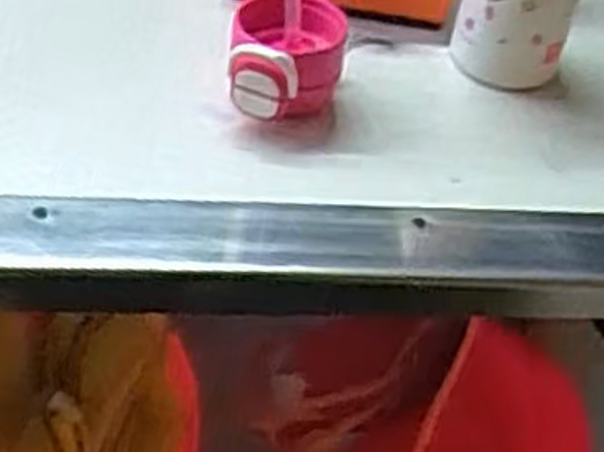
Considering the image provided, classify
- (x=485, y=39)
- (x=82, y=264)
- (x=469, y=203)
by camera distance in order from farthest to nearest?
(x=485, y=39) → (x=469, y=203) → (x=82, y=264)

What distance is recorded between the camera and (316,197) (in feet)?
1.910

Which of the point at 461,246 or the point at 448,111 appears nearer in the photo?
the point at 461,246

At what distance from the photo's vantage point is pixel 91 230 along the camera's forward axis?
542 mm

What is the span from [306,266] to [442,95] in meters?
0.181

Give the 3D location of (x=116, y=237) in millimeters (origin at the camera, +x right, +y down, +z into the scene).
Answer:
(-94, 6, 542)

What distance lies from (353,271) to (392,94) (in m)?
0.156

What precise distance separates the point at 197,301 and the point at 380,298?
0.312ft

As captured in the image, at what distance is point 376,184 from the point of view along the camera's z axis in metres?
0.597

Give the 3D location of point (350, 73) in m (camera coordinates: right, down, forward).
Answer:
(0.030, -0.096, 0.674)

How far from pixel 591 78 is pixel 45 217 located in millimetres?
373

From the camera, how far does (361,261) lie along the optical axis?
55.9cm

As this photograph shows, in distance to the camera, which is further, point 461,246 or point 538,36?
point 538,36

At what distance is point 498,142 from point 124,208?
9.09 inches

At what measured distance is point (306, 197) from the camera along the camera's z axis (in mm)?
581

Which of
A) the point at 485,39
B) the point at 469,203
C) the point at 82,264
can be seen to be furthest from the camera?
the point at 485,39

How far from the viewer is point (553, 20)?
646 mm

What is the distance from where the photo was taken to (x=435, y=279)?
1.857 feet

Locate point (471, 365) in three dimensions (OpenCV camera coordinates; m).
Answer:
(0.111, 0.092, 0.722)

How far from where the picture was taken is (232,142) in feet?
1.996

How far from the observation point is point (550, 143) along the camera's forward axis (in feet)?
2.151

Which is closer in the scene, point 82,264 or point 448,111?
point 82,264

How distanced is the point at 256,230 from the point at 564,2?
0.235 meters
